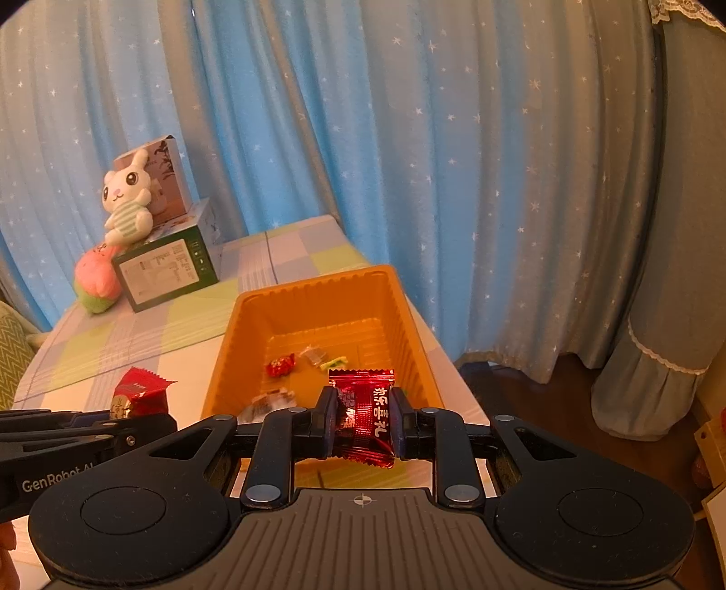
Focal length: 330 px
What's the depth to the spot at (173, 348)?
48.2cm
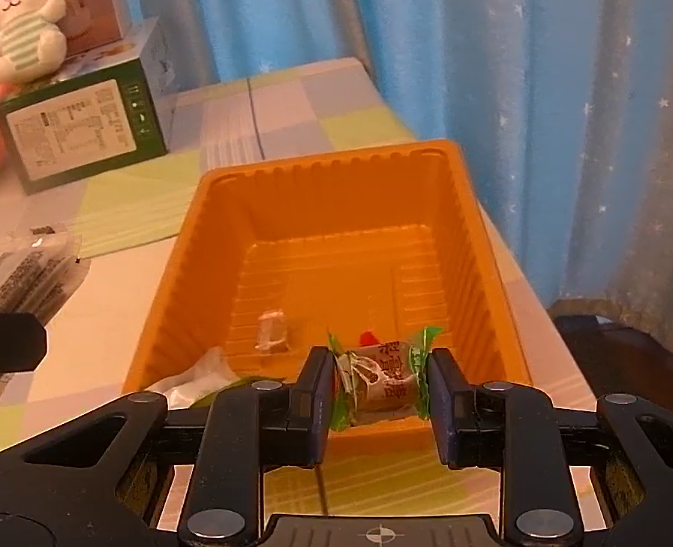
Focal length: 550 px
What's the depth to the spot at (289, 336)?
39.9cm
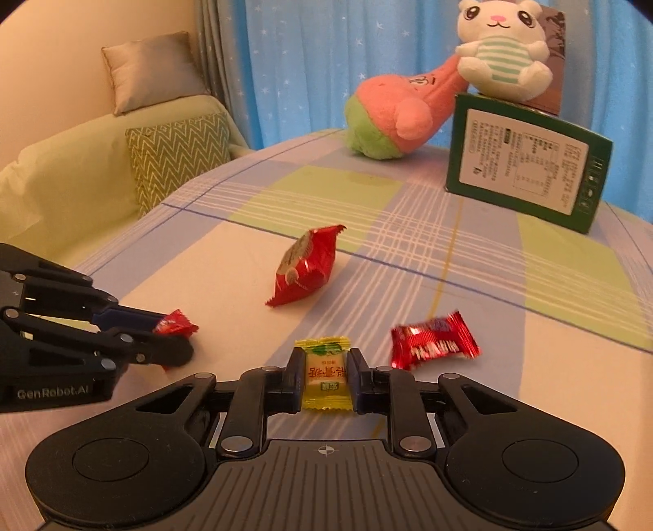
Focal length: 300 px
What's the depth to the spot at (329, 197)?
33.4cm
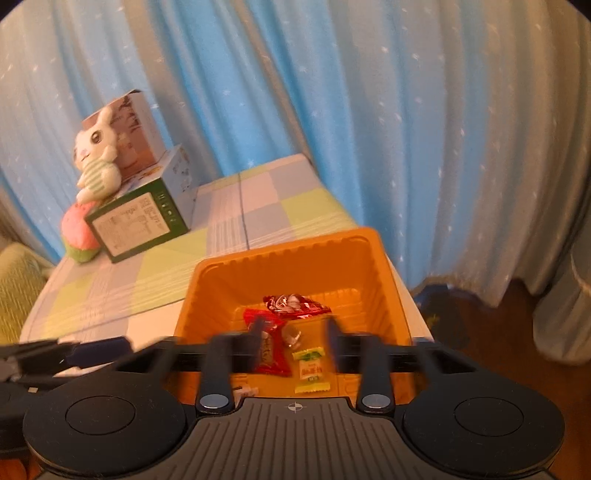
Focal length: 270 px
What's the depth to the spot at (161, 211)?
48.1cm
